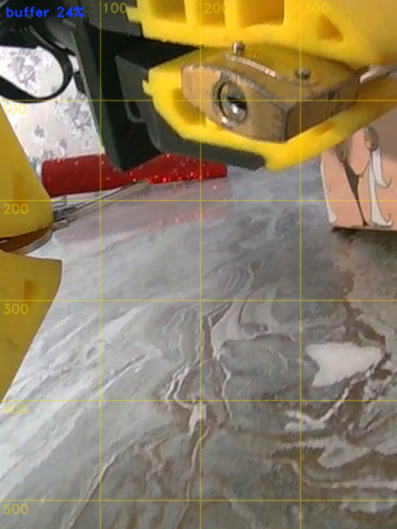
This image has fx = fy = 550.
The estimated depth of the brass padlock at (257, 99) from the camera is 11.7 centimeters.
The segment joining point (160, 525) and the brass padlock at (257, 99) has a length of 8.3 centimeters.
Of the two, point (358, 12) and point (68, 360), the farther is point (68, 360).
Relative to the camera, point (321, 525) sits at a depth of 8.1 centimeters.
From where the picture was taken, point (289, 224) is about 28.3 centimeters away.
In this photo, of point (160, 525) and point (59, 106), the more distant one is point (59, 106).
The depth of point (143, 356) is 15.3 centimeters.
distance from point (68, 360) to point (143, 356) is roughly 2.3 centimeters
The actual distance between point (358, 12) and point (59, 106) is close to 62.3 centimeters.
